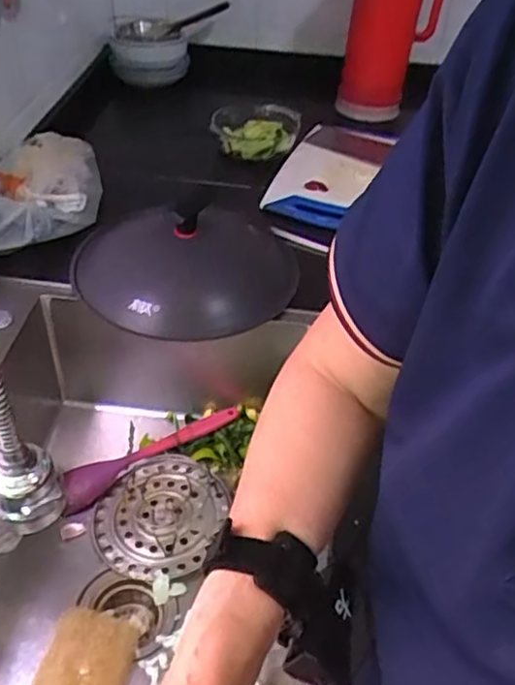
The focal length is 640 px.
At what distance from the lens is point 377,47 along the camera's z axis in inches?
44.77

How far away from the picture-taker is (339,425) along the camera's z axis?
39.6 cm

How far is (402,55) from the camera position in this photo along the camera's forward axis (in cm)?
118.9

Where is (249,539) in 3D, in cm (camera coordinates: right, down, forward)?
(-0.4, 11.2, 36.4)

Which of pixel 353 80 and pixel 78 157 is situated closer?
pixel 78 157

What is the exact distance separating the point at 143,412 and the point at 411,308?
0.663 meters

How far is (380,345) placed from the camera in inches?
13.89

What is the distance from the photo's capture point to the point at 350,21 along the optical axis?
1.236 meters

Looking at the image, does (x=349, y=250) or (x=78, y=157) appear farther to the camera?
(x=78, y=157)

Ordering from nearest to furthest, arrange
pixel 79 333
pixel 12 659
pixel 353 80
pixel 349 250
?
1. pixel 349 250
2. pixel 12 659
3. pixel 79 333
4. pixel 353 80

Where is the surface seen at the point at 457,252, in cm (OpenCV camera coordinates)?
(8.3, -3.8, 27.1)

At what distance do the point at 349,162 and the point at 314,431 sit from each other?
2.518ft

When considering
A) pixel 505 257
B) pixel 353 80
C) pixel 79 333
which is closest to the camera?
pixel 505 257

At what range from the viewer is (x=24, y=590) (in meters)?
0.726

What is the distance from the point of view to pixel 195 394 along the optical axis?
94.5 centimetres

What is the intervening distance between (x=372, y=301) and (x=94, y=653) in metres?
0.508

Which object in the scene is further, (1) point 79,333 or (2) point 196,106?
(2) point 196,106

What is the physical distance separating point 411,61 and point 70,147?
67.9 centimetres

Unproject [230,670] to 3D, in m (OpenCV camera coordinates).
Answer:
(-0.014, 0.163, 0.318)

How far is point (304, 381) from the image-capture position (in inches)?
15.94

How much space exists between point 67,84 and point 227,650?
103.8cm

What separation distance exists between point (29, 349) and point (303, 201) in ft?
1.492

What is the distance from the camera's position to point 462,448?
0.903 feet
